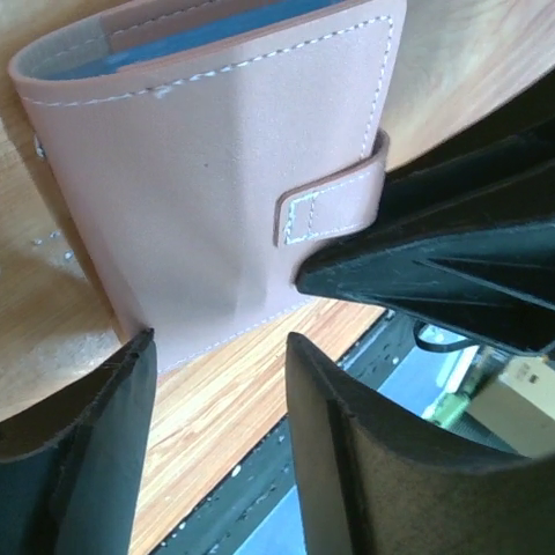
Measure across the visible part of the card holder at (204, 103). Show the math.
Physical size ≈ 7.5 cm
Edges: (73, 217), (388, 80)
Size in pixels = √((388 − 73)² + (217 − 80)²) = 344 px
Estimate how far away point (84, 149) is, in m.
0.09
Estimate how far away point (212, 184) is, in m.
0.11
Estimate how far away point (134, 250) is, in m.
0.12
